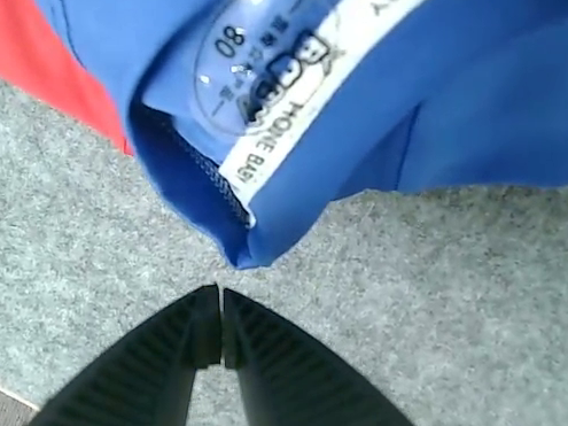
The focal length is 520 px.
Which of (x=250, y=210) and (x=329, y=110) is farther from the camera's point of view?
(x=250, y=210)

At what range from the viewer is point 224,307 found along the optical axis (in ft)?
0.410

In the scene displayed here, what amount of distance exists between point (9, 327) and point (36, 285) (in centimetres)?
2.4

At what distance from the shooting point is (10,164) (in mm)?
205

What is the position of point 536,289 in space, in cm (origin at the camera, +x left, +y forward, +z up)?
(-9.4, 20.1, -2.9)

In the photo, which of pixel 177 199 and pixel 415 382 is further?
pixel 415 382

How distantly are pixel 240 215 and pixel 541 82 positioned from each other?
0.082 meters

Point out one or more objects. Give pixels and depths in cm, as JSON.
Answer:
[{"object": "round stamp", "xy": [254, 48], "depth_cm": 8.8}, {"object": "white neck tape", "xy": [344, 61], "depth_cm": 9.0}, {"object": "blue shirt", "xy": [460, 108], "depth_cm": 13.1}]

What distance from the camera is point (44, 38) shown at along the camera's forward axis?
0.175m

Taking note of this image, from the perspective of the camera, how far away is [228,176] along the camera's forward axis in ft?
0.388

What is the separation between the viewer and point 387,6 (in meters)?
0.082

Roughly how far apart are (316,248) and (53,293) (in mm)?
114

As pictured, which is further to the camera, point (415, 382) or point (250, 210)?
point (415, 382)

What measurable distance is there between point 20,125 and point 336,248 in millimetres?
135

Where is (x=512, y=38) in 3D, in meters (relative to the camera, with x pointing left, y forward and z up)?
(-0.036, 0.085, 0.028)

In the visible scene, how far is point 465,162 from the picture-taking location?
0.149 meters

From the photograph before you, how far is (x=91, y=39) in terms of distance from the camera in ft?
0.308

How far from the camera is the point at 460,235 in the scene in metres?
0.199
